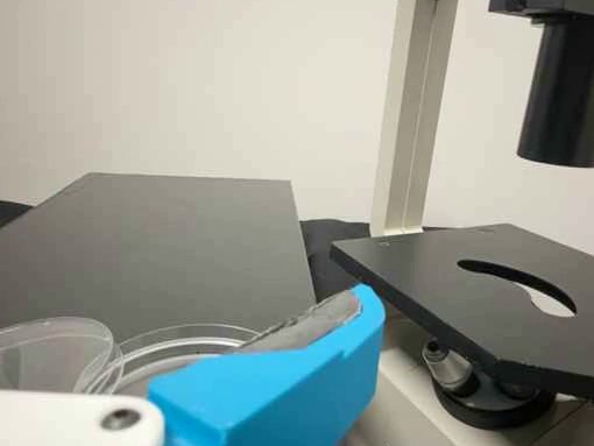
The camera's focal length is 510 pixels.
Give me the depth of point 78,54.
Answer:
98.3 cm
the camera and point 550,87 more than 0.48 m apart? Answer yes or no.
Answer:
No
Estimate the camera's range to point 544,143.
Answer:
27.1 cm
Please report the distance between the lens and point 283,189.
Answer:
60.0 cm
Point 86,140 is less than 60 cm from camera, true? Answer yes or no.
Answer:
No
